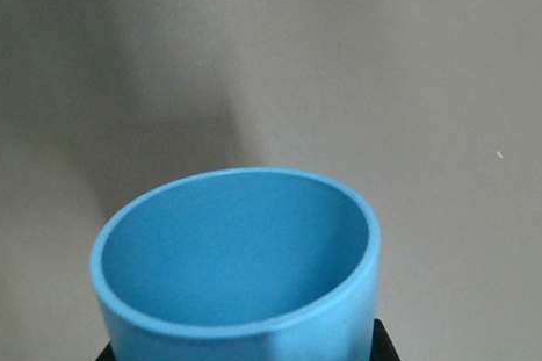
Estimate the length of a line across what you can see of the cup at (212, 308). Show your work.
True size ≈ 6.8 cm
Edges: (101, 308), (374, 308)
Size in pixels = 374 − 101 = 273 px
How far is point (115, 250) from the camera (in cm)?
13.0
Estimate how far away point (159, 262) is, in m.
0.149
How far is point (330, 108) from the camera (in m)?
0.244
